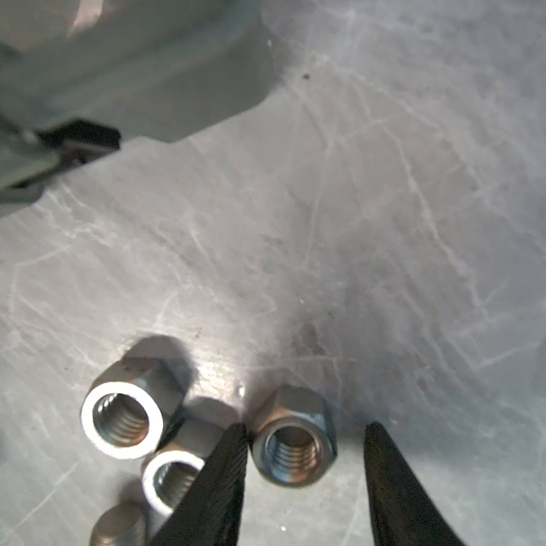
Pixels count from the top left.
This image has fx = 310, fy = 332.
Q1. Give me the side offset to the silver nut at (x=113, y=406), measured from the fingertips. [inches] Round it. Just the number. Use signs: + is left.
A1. +2

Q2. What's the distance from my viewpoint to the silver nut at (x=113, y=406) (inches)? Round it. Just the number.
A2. 4

